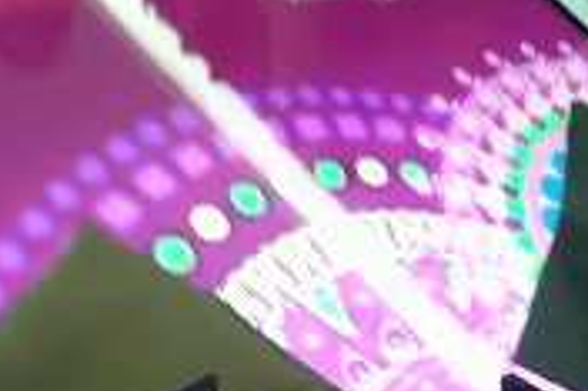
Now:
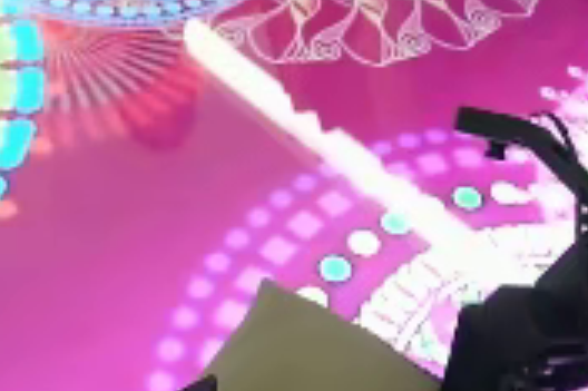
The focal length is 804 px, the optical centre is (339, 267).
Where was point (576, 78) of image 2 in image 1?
[492, 65]
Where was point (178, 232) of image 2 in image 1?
[18, 156]
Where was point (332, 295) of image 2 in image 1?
[194, 260]
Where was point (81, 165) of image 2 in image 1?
out of view
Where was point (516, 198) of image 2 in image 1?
[416, 185]
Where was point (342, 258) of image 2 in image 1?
[212, 220]
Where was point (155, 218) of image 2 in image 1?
out of view
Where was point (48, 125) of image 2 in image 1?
out of view
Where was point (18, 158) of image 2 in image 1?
out of view
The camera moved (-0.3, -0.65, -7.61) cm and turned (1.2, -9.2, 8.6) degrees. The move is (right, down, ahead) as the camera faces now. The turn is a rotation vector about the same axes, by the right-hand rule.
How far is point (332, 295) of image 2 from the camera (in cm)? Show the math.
Match in image 1: (194, 260)
Lens distortion: small
Corrected for the turn = (194, 260) rotated by (-1.2, 9.2, -8.6) degrees = (326, 289)
Disparity in x = 326 - 332 = -6 px, too small to triangulate
Depth ~ 54.2 cm
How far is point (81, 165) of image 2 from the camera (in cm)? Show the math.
Match in image 1: out of view, so can't triangulate
Depth ~ 59.5 cm
